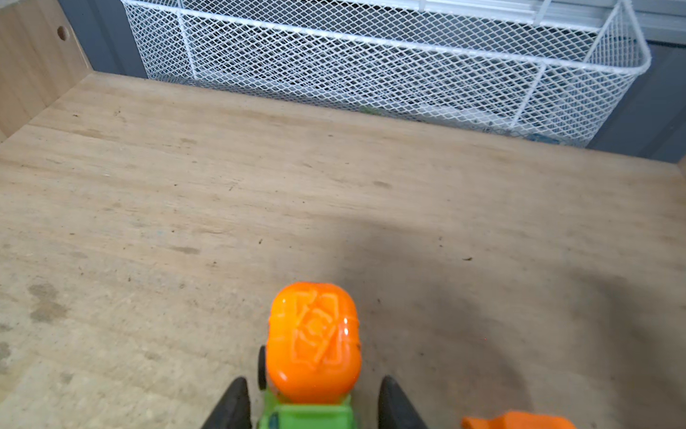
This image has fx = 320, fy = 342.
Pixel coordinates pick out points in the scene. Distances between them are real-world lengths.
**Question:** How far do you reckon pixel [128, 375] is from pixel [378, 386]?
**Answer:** Around 86 millimeters, point to point.

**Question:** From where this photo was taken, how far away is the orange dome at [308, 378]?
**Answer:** The orange dome at [308, 378] sits about 78 millimeters away.

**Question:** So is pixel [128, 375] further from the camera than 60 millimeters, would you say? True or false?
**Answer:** True

